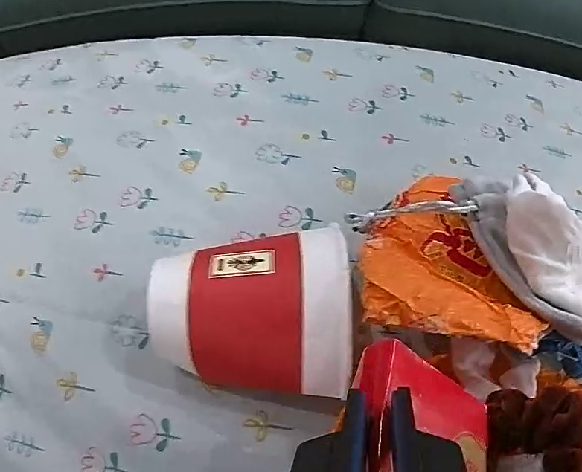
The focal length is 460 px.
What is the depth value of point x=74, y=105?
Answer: 31.6 centimeters
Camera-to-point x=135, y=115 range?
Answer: 30.9 centimeters
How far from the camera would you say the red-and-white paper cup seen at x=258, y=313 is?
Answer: 18.6 centimeters
